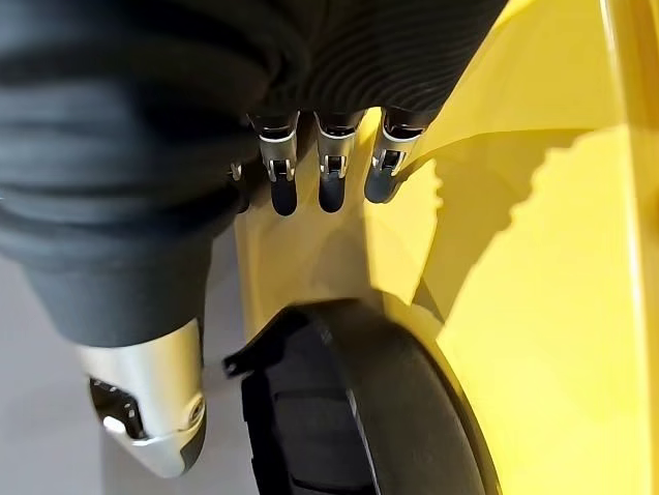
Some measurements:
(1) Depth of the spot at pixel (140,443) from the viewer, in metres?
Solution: 0.075 m
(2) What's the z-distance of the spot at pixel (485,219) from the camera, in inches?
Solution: 6.2 in
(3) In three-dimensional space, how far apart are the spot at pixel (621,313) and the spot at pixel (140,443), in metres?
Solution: 0.158 m
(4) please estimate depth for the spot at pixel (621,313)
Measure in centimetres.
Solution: 12.0 cm
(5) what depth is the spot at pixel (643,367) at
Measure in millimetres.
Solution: 116 mm
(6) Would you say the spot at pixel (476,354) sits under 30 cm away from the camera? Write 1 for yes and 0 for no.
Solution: 1
